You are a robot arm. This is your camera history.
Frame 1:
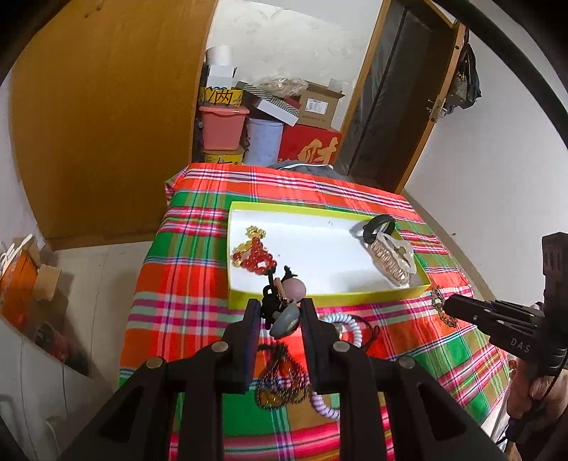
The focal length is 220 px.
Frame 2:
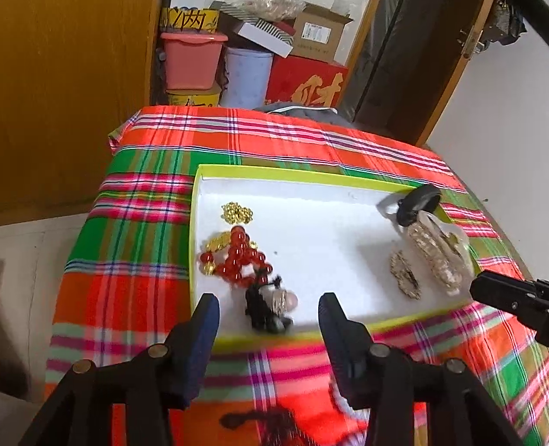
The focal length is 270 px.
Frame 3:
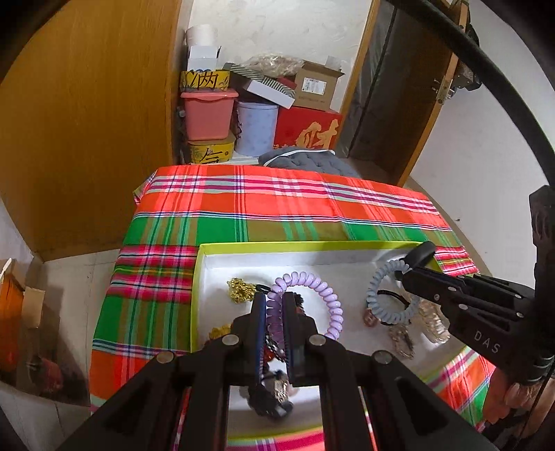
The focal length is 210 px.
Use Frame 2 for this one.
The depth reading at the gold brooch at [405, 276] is twenty-two centimetres.
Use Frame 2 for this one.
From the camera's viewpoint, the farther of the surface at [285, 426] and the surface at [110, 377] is the surface at [285, 426].
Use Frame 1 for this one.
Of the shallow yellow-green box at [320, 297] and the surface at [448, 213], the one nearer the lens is the shallow yellow-green box at [320, 297].
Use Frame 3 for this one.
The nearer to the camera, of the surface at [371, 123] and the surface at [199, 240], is the surface at [199, 240].
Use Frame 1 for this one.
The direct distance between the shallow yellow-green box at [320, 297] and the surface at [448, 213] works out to one hundred ninety-four centimetres.
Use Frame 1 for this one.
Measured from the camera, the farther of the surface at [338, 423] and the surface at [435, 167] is the surface at [435, 167].
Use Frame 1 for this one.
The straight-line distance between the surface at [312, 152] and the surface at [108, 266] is one hundred twenty-four centimetres.
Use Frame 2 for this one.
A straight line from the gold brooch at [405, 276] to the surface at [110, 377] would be twenty-four centimetres long.
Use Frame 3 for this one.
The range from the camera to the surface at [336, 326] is twelve centimetres.
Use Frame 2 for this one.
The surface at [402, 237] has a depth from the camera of twenty-seven centimetres.
